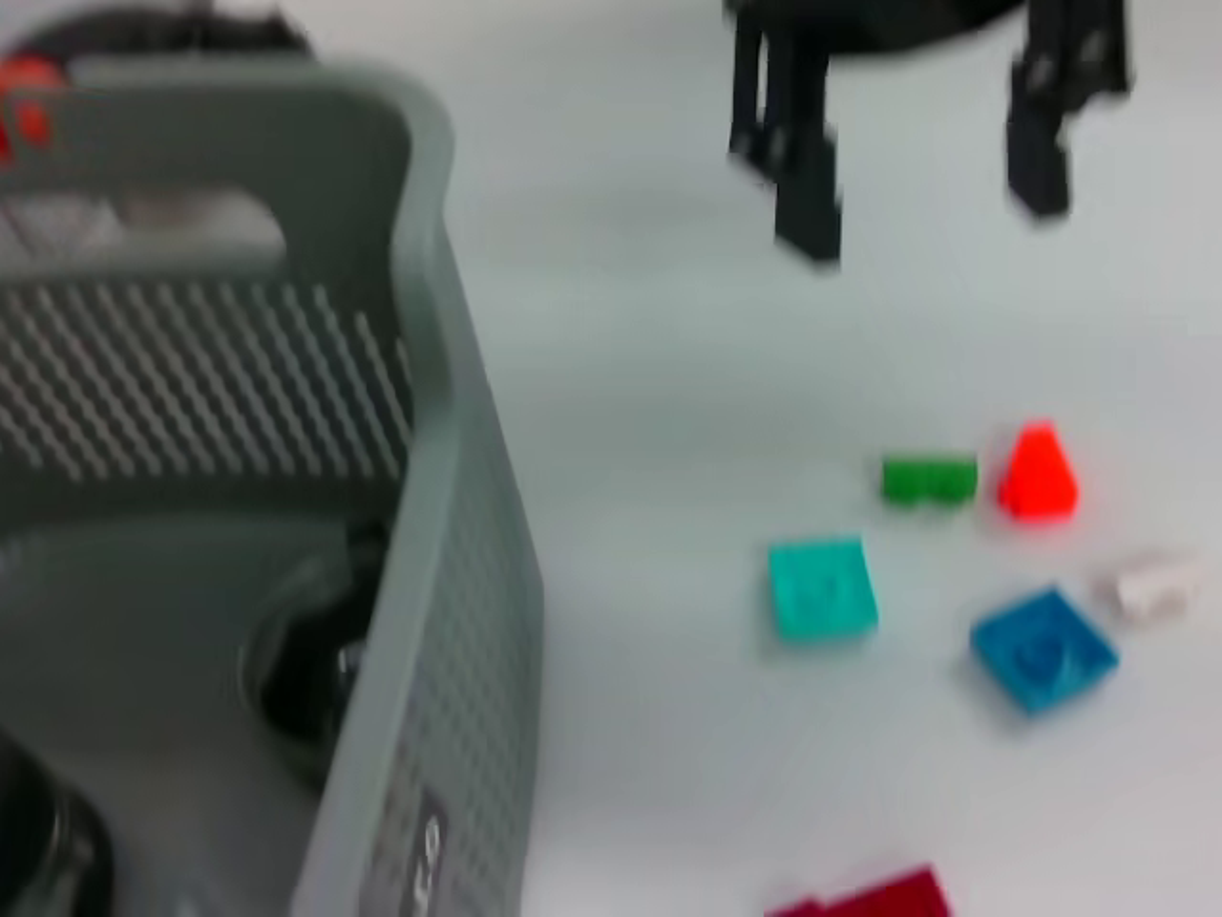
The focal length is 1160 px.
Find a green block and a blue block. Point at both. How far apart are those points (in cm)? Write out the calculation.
Green block: pixel (913, 478), depth ≈ 40.7 cm
Blue block: pixel (1037, 648), depth ≈ 36.2 cm
Gap across the image ≈ 5.8 cm
Depth gap = 40.7 - 36.2 = 4.5 cm
Straight-line distance = √(gap across the image² + depth gap²) = √(5.8² + 4.5²) = 7.3 cm
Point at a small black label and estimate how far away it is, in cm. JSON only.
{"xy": [430, 868], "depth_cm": 25.1}
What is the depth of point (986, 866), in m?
0.332
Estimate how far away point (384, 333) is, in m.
0.356
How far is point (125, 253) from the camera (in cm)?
35.7
